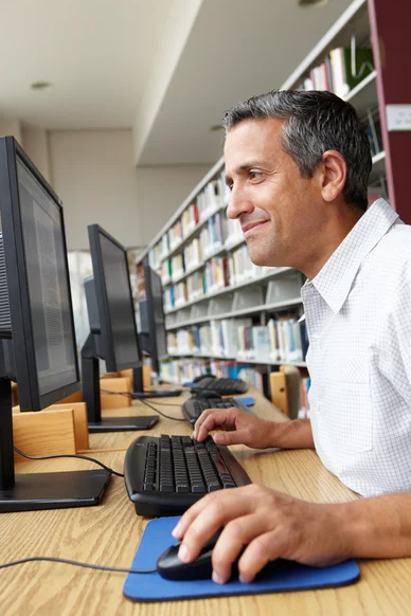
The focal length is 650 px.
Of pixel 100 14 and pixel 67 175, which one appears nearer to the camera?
pixel 100 14

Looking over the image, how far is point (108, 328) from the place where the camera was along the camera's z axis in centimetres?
165

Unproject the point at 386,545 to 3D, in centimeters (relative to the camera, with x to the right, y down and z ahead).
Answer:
(17, 23, 63)

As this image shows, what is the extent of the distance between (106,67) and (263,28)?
92.5 inches

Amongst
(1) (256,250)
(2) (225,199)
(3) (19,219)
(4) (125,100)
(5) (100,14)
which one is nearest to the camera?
(3) (19,219)

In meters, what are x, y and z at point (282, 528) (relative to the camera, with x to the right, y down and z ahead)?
(0.07, 0.19, 0.57)

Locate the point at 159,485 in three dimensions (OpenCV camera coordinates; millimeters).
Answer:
(-60, 232, 851)

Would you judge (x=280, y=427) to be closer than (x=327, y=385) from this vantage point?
No

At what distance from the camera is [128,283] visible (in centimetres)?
224

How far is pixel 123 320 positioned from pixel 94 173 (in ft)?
22.7

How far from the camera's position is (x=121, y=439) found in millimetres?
1531

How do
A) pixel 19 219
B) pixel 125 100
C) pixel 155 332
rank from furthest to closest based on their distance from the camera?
1. pixel 125 100
2. pixel 155 332
3. pixel 19 219

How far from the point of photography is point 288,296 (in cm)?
400

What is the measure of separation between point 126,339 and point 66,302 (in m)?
0.65

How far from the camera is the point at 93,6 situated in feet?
18.8

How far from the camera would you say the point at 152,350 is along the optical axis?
118 inches

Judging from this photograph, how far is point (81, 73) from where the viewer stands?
691cm

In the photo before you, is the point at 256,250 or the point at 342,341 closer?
the point at 342,341

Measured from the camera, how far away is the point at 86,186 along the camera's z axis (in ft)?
27.8

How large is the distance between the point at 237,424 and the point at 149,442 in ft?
0.59

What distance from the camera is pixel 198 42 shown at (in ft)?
17.1

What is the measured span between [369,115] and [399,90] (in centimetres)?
50

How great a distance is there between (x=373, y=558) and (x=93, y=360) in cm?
128
